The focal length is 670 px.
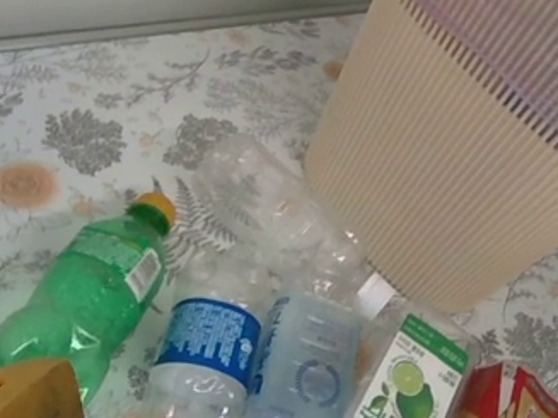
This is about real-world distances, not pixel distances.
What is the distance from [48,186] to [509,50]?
1.061 ft

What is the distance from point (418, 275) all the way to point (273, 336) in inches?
5.74

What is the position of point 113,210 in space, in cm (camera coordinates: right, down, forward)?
(-11.6, 0.0, 49.3)

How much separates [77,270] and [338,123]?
0.709 ft

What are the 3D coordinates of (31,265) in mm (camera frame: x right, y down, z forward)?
(-156, 35, 451)

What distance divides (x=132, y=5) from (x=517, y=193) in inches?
16.00

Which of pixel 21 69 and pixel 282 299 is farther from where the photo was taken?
pixel 21 69

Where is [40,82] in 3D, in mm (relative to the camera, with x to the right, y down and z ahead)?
(-186, -99, 538)

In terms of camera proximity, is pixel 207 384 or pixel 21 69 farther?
pixel 21 69

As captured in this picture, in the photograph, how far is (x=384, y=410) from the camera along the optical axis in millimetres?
423

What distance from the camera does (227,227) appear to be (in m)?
0.514

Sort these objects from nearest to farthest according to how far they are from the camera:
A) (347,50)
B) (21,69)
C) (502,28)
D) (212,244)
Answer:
(502,28), (212,244), (21,69), (347,50)

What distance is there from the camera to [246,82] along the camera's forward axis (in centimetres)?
61.3

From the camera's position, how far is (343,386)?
41.0cm

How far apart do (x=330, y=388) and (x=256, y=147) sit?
0.726ft

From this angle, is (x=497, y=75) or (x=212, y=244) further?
(x=212, y=244)

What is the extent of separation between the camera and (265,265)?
493 mm

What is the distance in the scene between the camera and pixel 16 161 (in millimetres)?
491

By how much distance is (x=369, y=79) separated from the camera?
0.455 m

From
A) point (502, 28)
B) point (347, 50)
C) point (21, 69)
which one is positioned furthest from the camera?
point (347, 50)

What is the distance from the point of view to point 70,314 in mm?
371

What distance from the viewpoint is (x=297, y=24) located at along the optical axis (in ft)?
2.262

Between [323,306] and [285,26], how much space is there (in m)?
0.351
